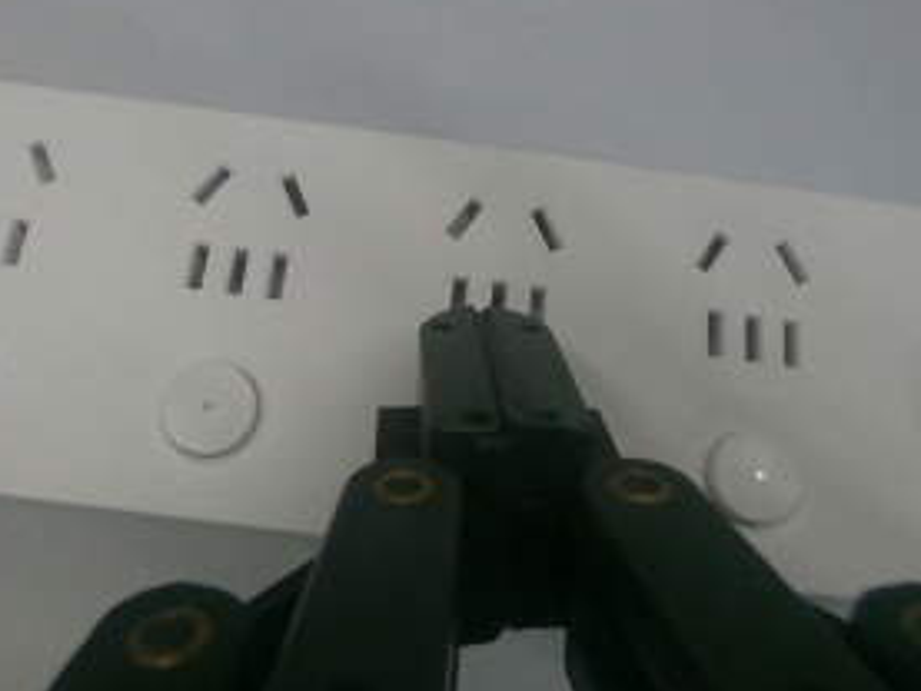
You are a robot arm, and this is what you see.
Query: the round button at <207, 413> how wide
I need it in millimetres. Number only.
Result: 14
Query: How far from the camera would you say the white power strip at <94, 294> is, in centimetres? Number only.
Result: 11.2
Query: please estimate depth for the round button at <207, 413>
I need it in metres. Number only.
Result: 0.106
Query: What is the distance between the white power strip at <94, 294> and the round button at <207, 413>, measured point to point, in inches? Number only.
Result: 1.1
